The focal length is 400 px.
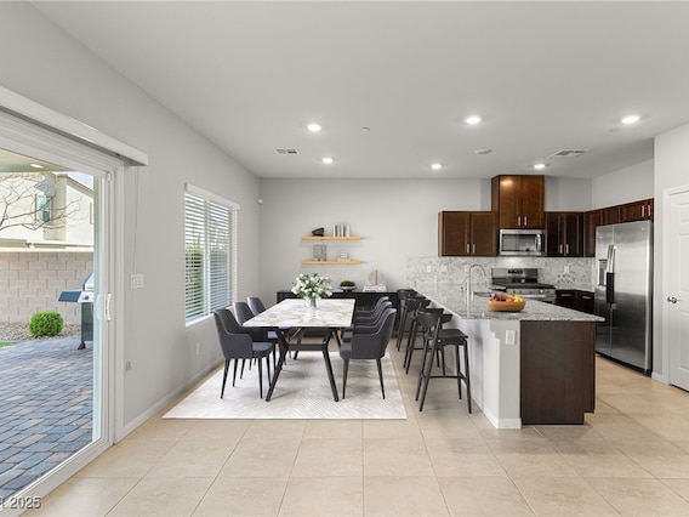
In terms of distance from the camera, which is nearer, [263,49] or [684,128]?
[263,49]

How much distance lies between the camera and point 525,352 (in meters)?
3.20

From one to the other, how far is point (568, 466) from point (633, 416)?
1.30 m

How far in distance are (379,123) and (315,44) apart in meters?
1.57

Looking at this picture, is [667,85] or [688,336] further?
[688,336]

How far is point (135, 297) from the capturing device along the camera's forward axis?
324cm

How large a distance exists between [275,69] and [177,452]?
2.82 metres

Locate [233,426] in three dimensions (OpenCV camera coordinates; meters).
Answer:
(-0.89, 1.36, 3.23)

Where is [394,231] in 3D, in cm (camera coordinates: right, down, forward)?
(89, -48, 690)

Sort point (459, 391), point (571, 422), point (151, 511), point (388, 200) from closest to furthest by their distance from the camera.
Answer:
point (151, 511)
point (571, 422)
point (459, 391)
point (388, 200)

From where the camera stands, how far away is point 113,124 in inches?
116

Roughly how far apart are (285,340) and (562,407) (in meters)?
2.53

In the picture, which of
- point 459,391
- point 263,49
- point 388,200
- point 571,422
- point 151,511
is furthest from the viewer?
point 388,200

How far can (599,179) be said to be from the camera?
6491 mm

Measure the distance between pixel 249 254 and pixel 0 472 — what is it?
4318 mm

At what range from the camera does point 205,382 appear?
14.3 feet

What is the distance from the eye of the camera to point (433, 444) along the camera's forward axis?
113 inches

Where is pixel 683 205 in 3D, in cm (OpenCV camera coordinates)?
(349, -54, 394)

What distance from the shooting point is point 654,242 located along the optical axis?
14.3 ft

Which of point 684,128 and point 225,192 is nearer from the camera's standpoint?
point 684,128

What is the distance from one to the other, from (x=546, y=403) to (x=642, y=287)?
2.42 meters

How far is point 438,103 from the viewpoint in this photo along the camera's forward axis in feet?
11.4

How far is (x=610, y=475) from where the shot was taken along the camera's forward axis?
244 cm
